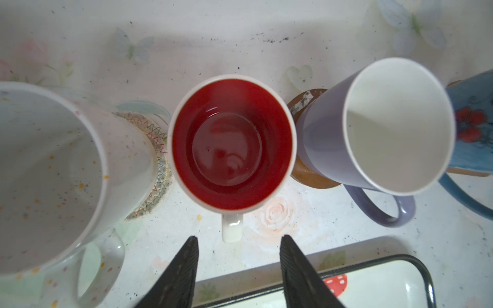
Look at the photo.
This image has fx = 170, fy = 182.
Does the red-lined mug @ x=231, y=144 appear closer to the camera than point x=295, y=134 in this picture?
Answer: no
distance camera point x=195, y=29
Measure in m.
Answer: 0.200 meters
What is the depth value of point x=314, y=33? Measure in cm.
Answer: 21.9 centimeters
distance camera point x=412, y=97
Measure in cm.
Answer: 13.4 centimeters
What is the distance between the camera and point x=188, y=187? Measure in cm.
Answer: 10.7 centimeters
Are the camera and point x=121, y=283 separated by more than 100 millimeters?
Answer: yes
